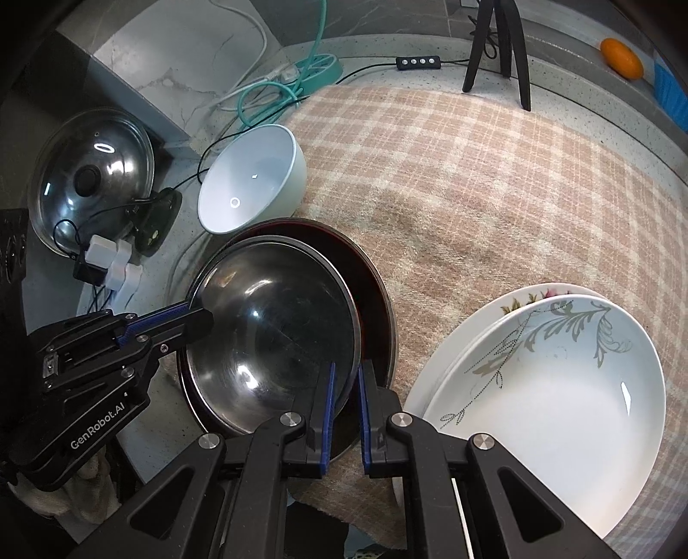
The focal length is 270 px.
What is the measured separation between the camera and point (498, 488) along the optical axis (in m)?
0.05

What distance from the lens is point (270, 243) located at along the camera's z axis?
0.14 m

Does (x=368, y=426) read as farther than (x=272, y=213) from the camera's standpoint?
No

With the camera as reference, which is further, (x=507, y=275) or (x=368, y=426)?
(x=507, y=275)

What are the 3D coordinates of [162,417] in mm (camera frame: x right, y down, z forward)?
(-254, 165, 277)

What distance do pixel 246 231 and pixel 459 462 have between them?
15.5 cm

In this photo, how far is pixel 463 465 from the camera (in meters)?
0.06

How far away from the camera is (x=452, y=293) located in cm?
17.4

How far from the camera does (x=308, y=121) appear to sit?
0.26m

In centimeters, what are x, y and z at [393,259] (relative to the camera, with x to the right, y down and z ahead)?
(3.5, -2.9, 19.5)

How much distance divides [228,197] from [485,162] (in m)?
0.24

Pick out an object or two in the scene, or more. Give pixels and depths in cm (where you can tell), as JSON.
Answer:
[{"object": "light blue bowl", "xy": [254, 189], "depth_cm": 22.3}, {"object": "dark red bowl", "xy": [370, 275], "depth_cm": 12.4}, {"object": "steel bowl", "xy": [275, 327], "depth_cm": 15.8}, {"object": "glass pot lid", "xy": [90, 172]}]

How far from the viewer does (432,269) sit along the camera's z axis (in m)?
0.18

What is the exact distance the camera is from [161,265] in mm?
344

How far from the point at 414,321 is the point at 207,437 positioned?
14.7 cm

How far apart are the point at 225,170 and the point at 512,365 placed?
11.05 inches

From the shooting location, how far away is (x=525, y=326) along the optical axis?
11.7 centimetres

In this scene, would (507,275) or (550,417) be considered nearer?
(550,417)
